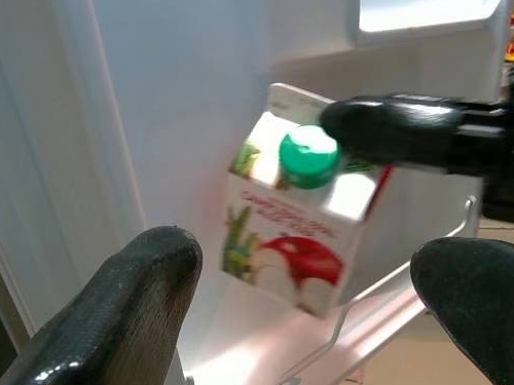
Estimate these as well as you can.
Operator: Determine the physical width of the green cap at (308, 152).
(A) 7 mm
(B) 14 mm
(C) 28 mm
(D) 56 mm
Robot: C
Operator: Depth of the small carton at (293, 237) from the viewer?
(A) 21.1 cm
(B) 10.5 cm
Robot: A
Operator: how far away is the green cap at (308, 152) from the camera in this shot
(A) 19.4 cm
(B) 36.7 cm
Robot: A
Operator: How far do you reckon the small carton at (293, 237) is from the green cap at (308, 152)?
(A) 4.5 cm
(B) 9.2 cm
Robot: A
